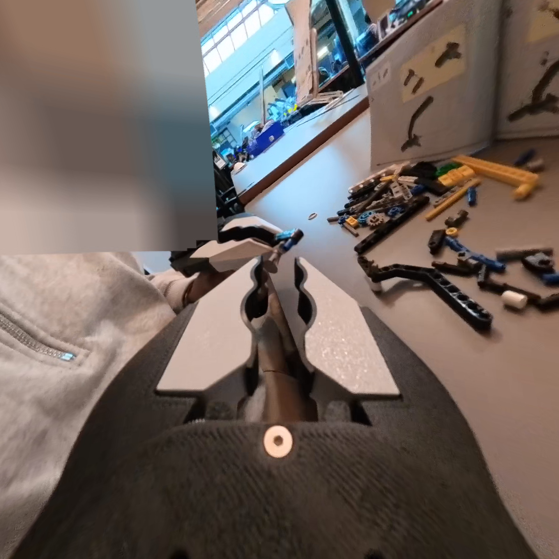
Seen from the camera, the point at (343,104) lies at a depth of 37.9 in.
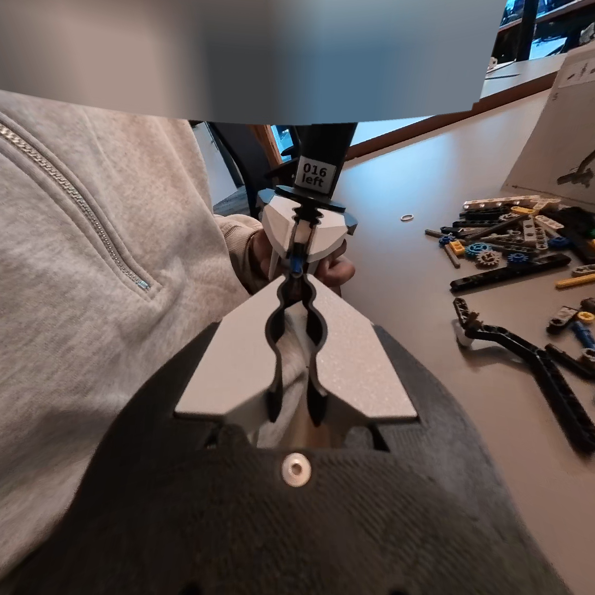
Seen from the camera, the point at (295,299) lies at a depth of 11.3 in.
